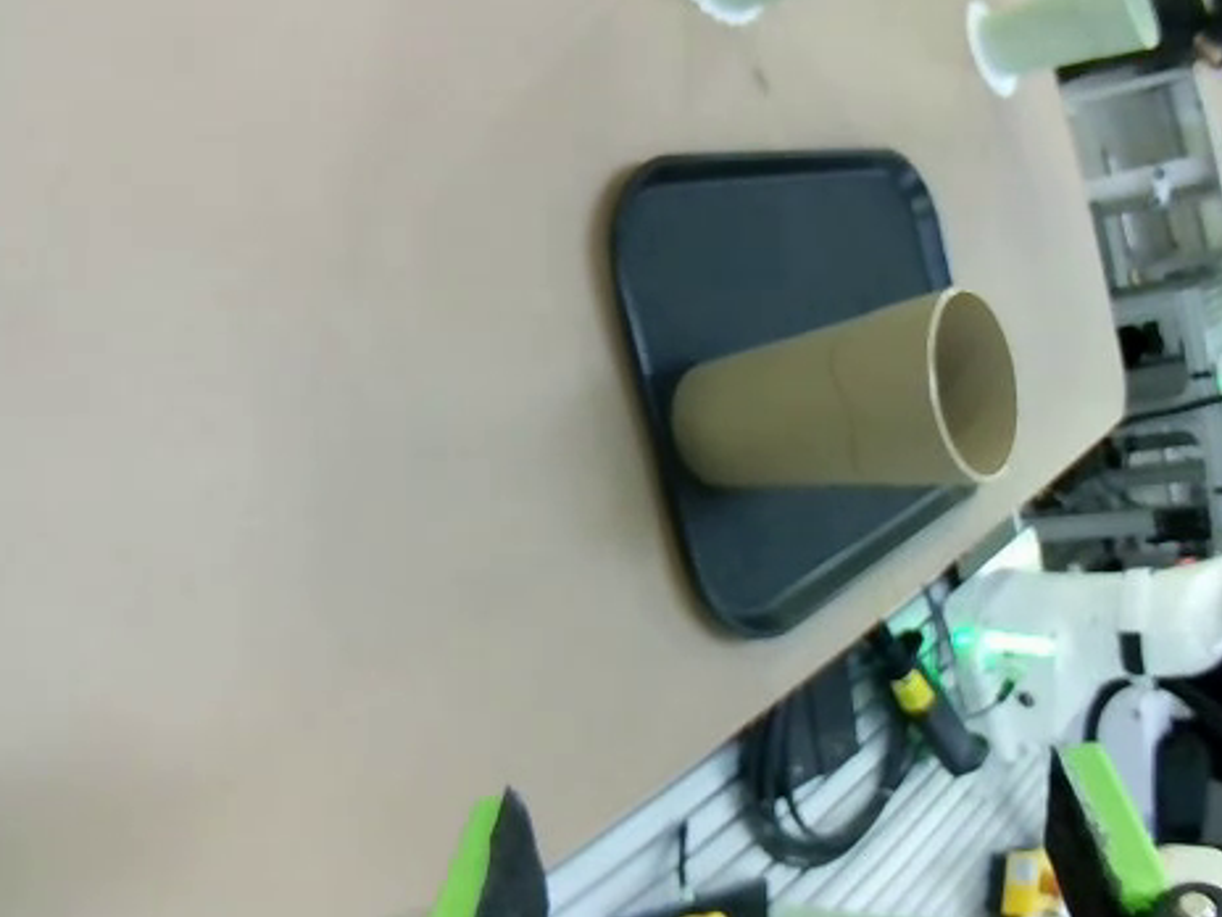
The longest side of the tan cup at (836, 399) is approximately 0.166 m.
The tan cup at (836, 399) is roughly 0.074 m across.
